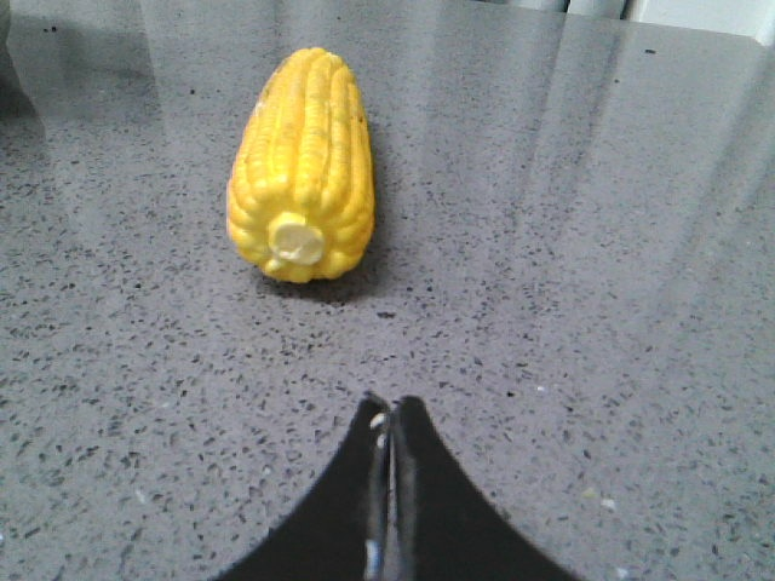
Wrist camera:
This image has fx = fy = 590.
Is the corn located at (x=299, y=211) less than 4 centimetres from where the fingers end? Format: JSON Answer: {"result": false}
